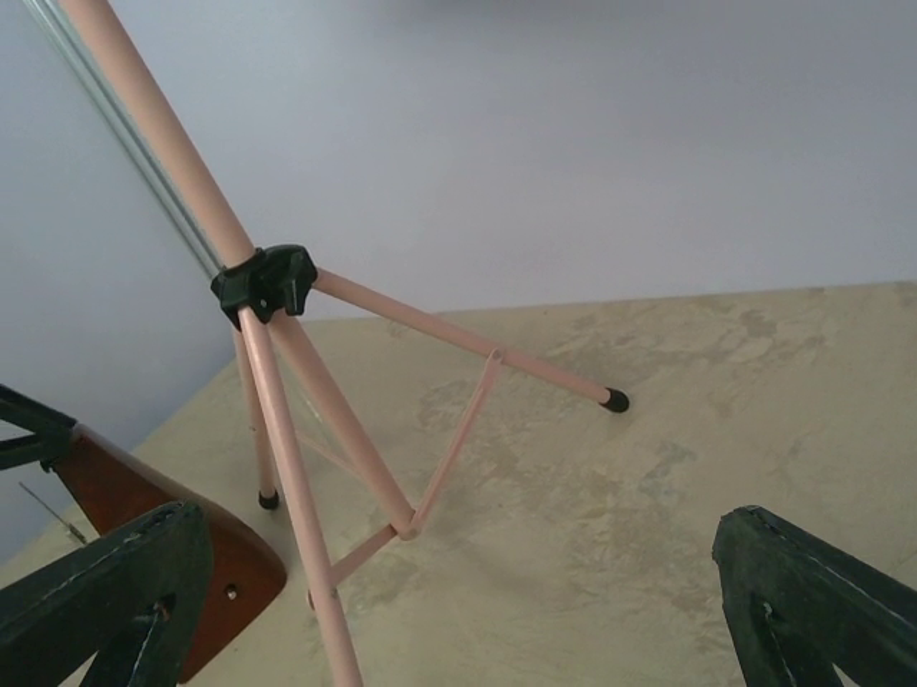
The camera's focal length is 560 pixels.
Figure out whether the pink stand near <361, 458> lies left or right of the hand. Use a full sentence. Aligning the TCP with the pink stand near <361, 458> requires a shift to the left.
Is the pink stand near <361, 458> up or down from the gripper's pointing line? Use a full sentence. To aim directly at the pink stand near <361, 458>, the end effector must shift, in its own frame, down.
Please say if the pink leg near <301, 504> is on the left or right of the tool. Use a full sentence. To reach the pink leg near <301, 504>, the hand has to go left.
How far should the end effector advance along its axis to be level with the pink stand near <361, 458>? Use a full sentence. In the pointing direction, the distance still to close between the jaws and the pink stand near <361, 458> is 23.2 cm.
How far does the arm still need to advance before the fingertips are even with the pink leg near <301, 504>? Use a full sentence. The remaining forward travel before the fingers are even with the pink leg near <301, 504> is 14.4 cm.
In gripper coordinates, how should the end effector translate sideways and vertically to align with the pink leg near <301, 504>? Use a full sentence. The alignment correction needed for the pink leg near <301, 504> in gripper coordinates is 8.2 cm left and 12.6 cm down.
